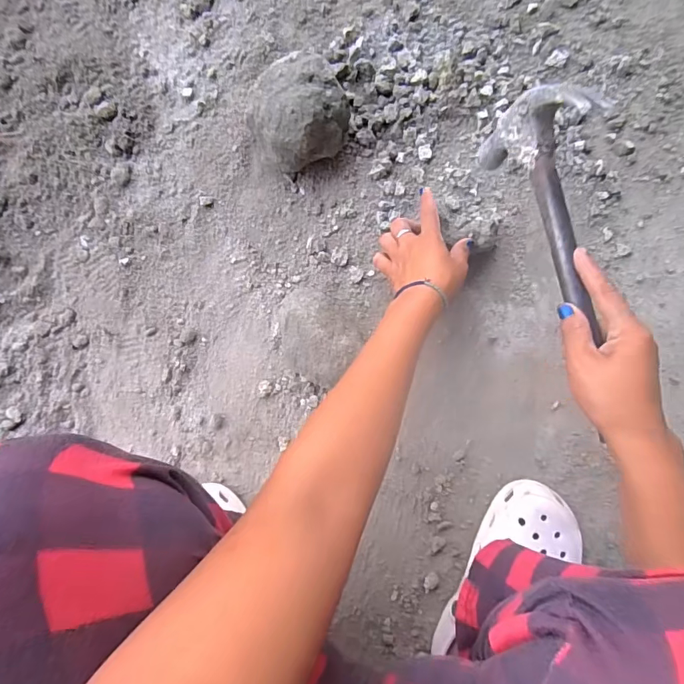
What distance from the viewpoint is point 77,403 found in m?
0.558

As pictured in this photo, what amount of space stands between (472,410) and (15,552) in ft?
1.450

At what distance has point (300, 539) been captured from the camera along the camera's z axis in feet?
0.779

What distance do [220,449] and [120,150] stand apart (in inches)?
15.78

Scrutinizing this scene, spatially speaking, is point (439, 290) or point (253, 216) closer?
point (439, 290)

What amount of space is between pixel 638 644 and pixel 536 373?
37.6cm

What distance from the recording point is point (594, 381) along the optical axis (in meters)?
0.315

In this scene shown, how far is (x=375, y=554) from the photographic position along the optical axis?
1.667 ft

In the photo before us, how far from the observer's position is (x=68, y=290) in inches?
22.22

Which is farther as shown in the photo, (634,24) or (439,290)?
(634,24)

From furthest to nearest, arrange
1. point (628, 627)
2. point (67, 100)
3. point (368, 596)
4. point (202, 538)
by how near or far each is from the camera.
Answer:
point (67, 100) > point (368, 596) > point (202, 538) > point (628, 627)

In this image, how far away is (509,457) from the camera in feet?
1.655

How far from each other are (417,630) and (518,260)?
1.450 ft

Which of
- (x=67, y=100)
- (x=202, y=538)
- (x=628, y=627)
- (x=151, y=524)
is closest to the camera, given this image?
(x=628, y=627)

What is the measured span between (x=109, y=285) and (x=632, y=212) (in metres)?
0.641

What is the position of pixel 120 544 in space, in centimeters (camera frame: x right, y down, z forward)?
(-10.1, 9.2, 19.8)

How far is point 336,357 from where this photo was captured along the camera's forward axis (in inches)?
18.66

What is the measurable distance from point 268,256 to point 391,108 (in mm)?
231

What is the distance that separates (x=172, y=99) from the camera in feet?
1.849

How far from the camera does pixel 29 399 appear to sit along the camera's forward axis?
1.827 ft

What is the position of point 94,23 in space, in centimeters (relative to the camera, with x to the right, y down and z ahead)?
(-33.2, -42.6, 58.3)

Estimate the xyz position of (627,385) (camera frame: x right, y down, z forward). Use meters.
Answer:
(0.200, 0.031, 0.305)
